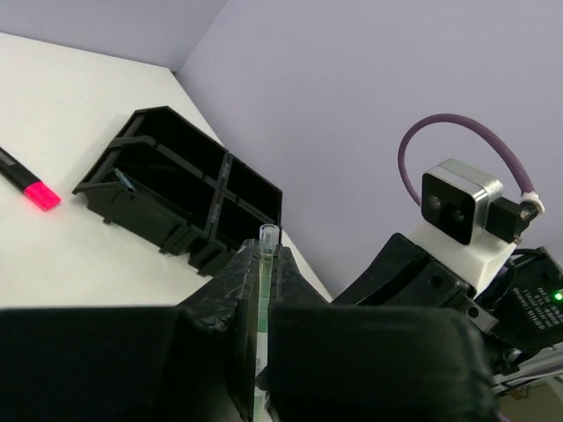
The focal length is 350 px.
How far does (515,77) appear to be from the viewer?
0.586 m

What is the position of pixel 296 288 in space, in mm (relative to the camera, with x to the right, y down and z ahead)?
(4, 20, 94)

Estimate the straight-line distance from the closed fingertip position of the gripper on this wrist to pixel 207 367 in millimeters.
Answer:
92

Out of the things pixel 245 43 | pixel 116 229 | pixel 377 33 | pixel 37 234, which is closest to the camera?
pixel 37 234

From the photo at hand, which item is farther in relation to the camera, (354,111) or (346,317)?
(354,111)

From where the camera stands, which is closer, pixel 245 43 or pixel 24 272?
pixel 24 272

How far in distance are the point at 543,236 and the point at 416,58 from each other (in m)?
0.401

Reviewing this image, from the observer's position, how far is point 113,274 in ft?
1.458

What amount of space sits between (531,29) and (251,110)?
0.554 meters

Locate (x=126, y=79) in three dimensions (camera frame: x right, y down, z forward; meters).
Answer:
(-0.321, -0.279, 0.709)

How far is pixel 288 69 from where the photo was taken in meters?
0.763

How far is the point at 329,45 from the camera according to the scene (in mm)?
713

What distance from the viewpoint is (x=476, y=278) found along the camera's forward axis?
0.201m

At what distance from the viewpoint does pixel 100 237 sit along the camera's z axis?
46.3 cm

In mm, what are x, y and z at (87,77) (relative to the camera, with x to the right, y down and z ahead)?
(-357, -251, 628)

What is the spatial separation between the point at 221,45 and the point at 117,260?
597mm

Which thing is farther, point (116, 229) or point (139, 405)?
point (116, 229)

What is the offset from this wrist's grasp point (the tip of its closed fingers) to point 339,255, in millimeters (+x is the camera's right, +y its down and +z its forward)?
(140, 79, 655)

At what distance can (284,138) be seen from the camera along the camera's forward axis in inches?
31.62

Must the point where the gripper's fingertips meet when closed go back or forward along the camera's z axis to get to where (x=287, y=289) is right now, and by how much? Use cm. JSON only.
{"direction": "back", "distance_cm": 5.6}

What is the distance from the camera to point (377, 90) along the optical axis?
69.0 cm

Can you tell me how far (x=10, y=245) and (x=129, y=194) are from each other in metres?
0.137

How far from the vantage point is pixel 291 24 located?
739 mm

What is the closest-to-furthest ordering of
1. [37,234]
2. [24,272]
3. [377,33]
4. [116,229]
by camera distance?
[24,272] < [37,234] < [116,229] < [377,33]

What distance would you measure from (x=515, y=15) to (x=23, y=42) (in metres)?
0.817

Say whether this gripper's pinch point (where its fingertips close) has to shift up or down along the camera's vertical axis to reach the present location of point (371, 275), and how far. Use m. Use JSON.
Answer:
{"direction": "down", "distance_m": 0.022}

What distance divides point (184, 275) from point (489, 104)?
0.602 m
